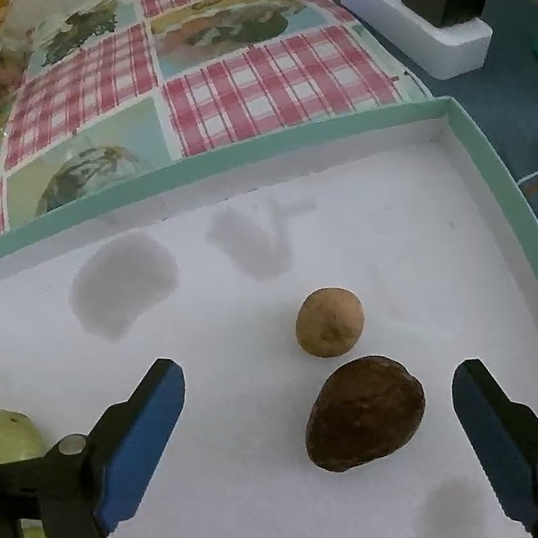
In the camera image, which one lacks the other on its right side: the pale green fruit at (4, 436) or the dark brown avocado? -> the dark brown avocado
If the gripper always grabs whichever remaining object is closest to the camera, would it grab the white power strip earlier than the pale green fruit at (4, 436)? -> no
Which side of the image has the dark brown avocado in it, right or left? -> right
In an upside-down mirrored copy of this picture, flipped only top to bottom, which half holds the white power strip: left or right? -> right
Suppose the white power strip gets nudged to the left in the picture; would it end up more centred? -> yes
